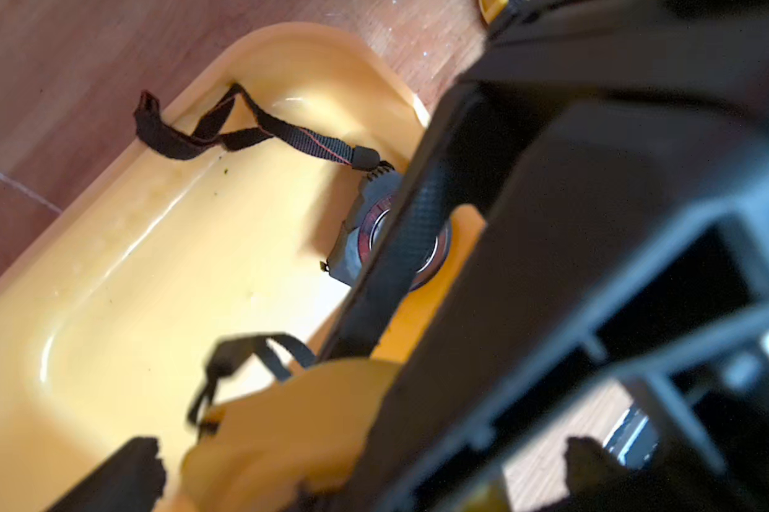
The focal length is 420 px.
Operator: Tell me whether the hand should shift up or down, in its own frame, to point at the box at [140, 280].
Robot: The gripper should go down.
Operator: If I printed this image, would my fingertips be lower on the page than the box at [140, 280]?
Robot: Yes.
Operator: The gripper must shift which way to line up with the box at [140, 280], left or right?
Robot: The box at [140, 280]? left.
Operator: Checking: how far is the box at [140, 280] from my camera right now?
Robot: About 9.1 in.
